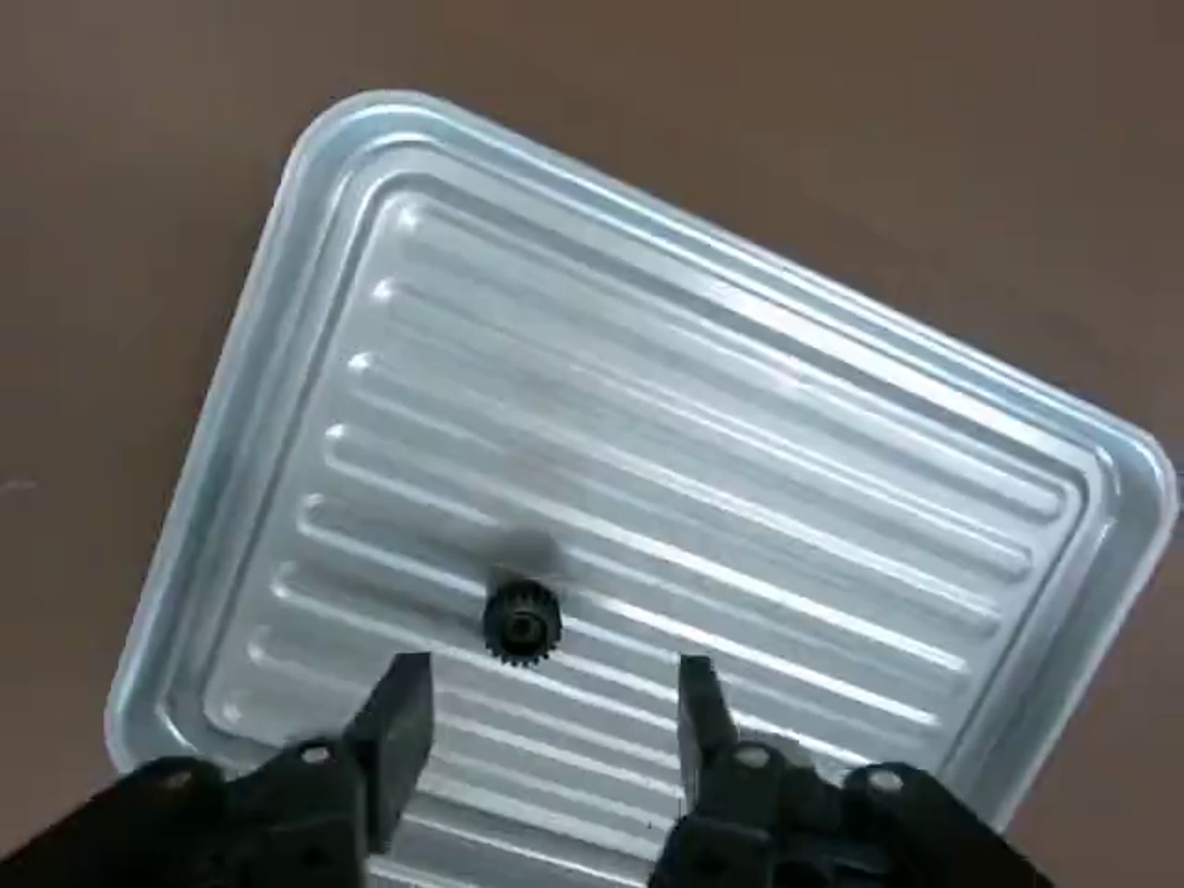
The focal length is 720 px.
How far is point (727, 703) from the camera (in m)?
0.21
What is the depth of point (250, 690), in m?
0.20
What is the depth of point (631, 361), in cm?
19.1
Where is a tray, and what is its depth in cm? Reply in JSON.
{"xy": [369, 167], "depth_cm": 17.1}
